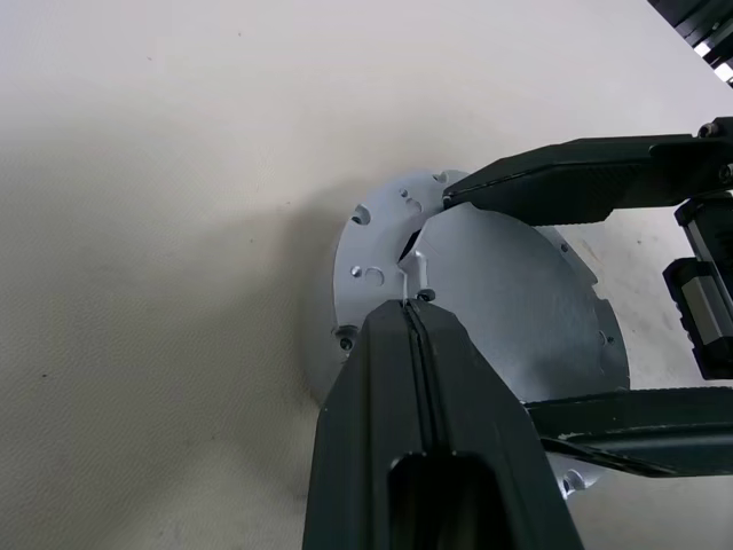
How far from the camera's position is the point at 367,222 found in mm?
119

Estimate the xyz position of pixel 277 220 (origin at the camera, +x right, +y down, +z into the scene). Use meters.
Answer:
(-0.028, -0.018, 0.141)

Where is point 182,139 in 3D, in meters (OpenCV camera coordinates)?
(-0.057, -0.043, 0.138)

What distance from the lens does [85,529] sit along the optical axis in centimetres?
9.0

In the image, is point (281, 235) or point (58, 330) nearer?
point (58, 330)

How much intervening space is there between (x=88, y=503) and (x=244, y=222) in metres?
0.079

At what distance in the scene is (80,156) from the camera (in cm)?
12.2

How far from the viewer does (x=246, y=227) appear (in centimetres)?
13.5

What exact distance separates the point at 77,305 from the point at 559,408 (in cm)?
10.9

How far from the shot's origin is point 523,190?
0.417 feet

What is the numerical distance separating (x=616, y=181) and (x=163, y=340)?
0.129m

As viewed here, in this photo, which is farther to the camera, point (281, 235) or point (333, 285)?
point (281, 235)

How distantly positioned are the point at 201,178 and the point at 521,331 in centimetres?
10.2

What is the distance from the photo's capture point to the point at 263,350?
120 millimetres

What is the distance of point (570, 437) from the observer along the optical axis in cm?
8.2

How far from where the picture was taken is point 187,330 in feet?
0.372

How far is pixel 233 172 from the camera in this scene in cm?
14.1

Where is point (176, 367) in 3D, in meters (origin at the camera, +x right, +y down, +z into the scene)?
(-0.046, 0.021, 0.109)

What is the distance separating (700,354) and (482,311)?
0.066 meters

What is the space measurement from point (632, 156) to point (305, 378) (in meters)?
0.107
